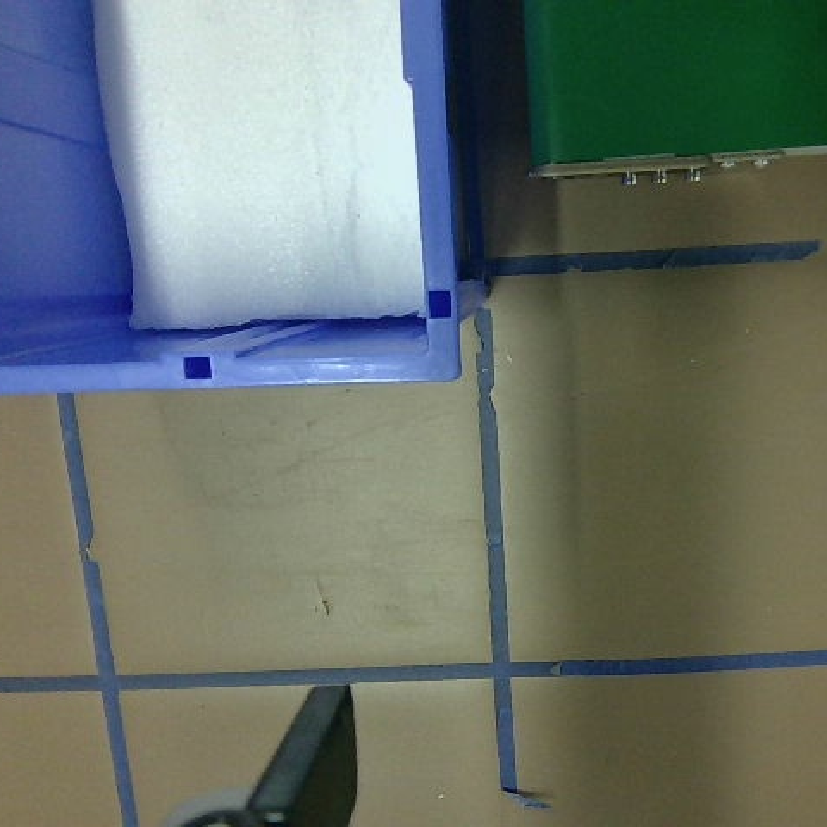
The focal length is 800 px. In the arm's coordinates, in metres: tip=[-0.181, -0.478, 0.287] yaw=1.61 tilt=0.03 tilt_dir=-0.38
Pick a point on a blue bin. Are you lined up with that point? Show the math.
Blue bin: at (52, 257)
Where the gripper would land: (562, 443)
Gap right in the image ~ -0.230 m
Gap up in the image ~ 0.105 m
Image right, in the arm's axes = (cos(yaw), sin(yaw)) = (cos(1.61), sin(1.61)) = (-0.039, 0.999)
Image up, in the arm's axes = (-sin(yaw), cos(yaw)) = (-0.999, -0.039)
Move = gap right * image right + gap up * image up = -0.230 * (-0.039, 0.999) + 0.105 * (-0.999, -0.039) = (-0.096, -0.234) m
Goal = tip + move = (-0.181, -0.478) + (-0.096, -0.234) = (-0.277, -0.712) m
Length of the move = sqrt((-0.096)**2 + (-0.234)**2) = 0.253 m
Lined up (within 0.02 m)? 0.253 >= 0.02, so no
